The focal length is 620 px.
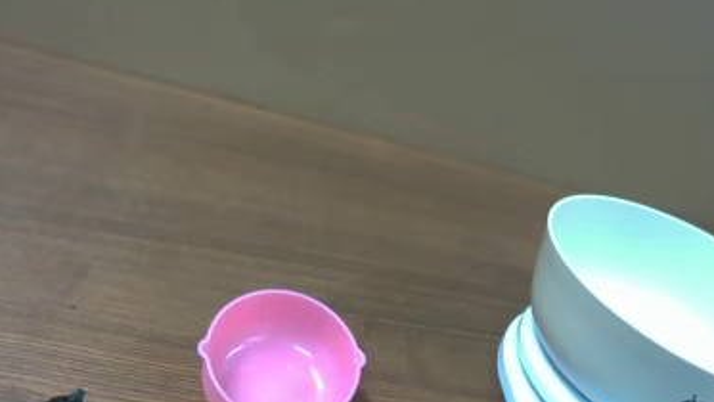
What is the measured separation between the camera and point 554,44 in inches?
23.35

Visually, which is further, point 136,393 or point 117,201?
point 117,201

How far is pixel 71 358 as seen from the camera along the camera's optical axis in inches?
11.78

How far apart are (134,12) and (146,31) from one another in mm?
19

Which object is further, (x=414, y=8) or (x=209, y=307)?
(x=414, y=8)

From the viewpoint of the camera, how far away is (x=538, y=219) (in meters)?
0.58

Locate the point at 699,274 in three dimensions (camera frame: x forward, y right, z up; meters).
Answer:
(0.389, 0.224, -0.048)

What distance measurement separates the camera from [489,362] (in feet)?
1.25

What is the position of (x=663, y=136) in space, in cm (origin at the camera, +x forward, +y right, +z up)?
(64.4, 32.8, 6.9)

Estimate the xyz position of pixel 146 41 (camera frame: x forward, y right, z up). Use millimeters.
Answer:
(585, -192, 146)

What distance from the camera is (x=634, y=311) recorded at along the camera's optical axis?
1.291 ft

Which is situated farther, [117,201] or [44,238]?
[117,201]

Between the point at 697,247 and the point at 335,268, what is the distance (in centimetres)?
23.8

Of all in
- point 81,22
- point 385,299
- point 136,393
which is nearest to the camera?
point 136,393

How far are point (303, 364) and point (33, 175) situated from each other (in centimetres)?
22.7

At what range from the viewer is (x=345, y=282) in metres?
0.41

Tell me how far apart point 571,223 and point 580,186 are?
32.9 centimetres

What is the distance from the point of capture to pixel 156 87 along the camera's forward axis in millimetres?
584

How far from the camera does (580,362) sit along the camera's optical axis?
0.30 meters

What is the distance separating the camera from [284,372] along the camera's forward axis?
1.048ft

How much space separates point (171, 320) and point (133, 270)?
0.04 m

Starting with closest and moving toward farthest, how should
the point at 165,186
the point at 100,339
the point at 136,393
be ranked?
the point at 136,393 → the point at 100,339 → the point at 165,186

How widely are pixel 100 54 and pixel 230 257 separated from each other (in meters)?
0.30
